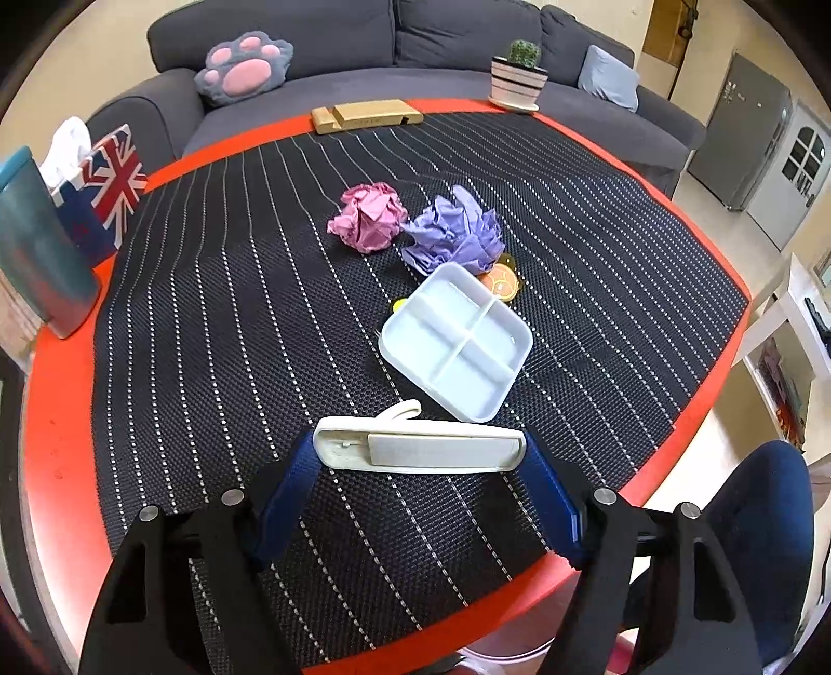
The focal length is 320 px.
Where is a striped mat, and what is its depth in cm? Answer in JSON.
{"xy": [208, 312], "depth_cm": 15.3}
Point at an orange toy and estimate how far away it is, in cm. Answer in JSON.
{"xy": [501, 281], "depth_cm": 16.3}
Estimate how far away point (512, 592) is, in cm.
9.6
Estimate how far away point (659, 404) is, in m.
0.14
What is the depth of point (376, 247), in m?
0.17
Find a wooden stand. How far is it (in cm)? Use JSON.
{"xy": [364, 117], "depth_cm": 28.9}
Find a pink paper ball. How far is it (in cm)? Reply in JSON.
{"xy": [369, 216], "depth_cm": 15.4}
